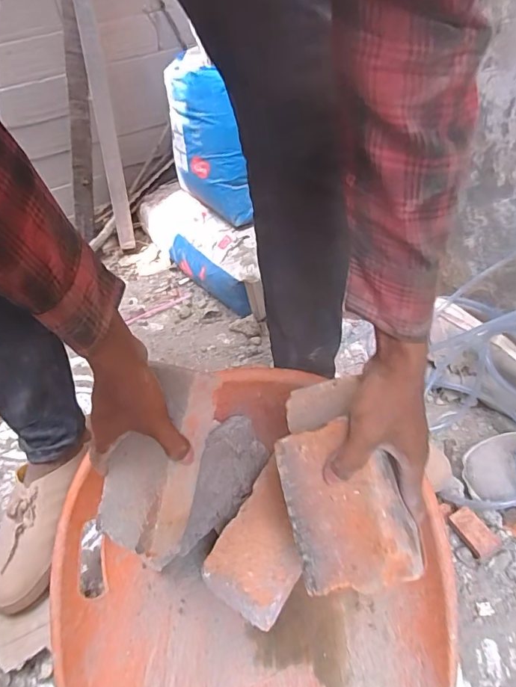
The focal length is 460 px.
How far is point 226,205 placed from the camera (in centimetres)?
95.3

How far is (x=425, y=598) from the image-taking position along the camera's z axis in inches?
19.94

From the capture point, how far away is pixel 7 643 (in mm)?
529

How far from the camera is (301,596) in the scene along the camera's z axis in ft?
1.786

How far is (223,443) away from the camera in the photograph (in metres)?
0.585

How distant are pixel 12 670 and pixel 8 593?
3.19 inches

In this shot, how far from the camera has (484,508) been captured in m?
0.586

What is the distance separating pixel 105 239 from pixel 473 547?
37.71 inches

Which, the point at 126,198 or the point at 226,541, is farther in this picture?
the point at 126,198

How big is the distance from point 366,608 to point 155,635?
246 mm

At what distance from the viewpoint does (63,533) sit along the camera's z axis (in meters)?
0.544

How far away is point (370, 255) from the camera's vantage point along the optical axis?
0.338 m

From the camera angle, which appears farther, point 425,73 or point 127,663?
point 127,663

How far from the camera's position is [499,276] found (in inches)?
30.14

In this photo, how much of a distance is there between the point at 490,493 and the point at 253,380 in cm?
34.3

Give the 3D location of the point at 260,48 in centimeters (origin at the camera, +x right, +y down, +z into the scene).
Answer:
(0.2, -27.2, 43.0)

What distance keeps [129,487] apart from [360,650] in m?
0.314

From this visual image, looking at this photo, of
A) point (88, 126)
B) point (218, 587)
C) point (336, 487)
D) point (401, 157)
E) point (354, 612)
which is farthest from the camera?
point (88, 126)

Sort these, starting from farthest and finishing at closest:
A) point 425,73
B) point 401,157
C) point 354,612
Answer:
1. point 354,612
2. point 401,157
3. point 425,73

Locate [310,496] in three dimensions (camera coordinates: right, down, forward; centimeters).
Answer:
(4.7, 13.6, 40.5)

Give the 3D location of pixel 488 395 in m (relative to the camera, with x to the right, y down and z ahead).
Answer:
(0.352, 0.080, 0.703)

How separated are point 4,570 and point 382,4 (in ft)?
2.193

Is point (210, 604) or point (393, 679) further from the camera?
point (210, 604)
